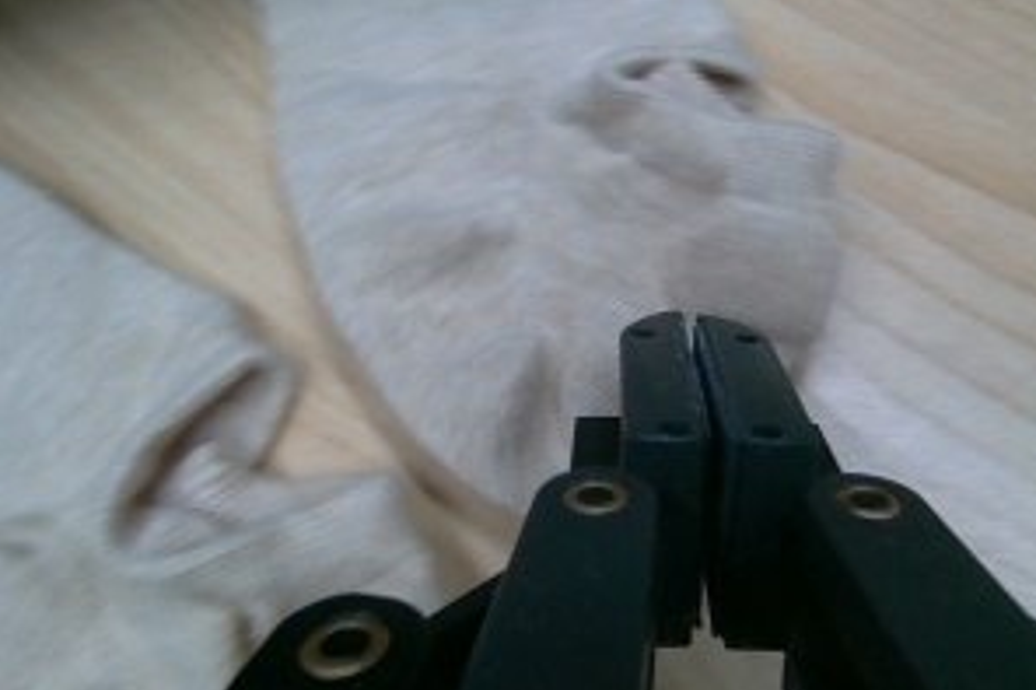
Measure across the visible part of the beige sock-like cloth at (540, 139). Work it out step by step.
True size ≈ 8.5 cm
Edge pixels: (313, 267), (729, 34)
Apparent size = √((729 - 313)² + (267 - 34)²) = 477 px
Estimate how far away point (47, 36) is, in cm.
15.5
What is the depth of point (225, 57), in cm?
15.0
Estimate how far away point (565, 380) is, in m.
0.100
